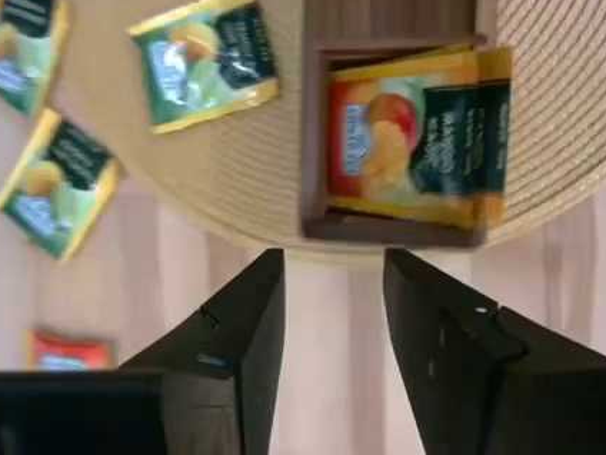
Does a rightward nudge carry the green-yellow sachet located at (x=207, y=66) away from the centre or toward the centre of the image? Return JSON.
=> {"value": "toward the centre"}
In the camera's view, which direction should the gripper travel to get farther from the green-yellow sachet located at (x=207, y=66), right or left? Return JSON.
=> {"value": "right"}
